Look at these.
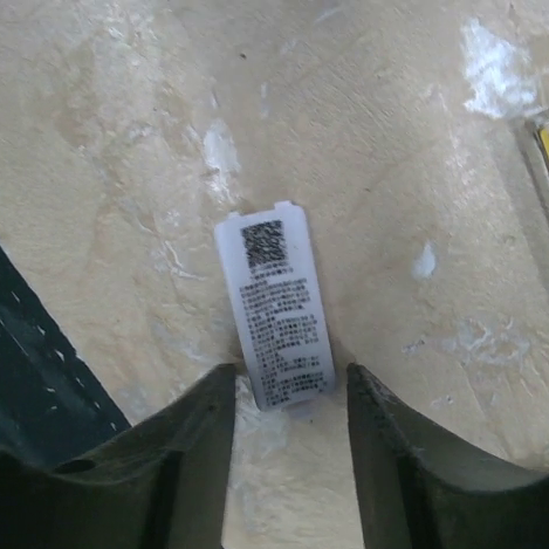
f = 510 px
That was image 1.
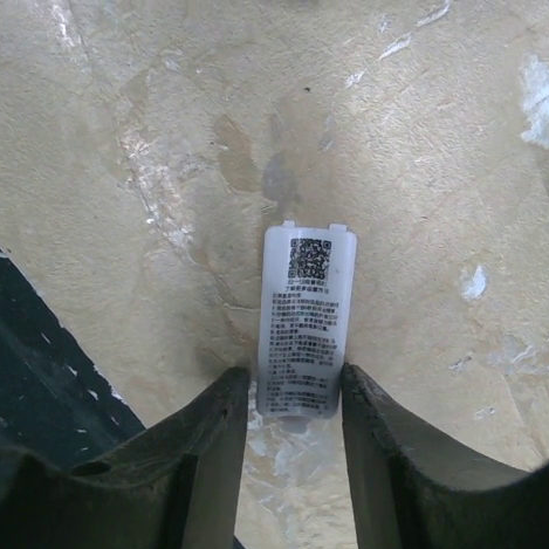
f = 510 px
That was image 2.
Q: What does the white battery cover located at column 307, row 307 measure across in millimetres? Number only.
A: 24
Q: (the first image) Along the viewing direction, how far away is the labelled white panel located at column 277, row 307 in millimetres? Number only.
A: 145
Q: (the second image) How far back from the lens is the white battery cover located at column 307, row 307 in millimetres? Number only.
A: 138
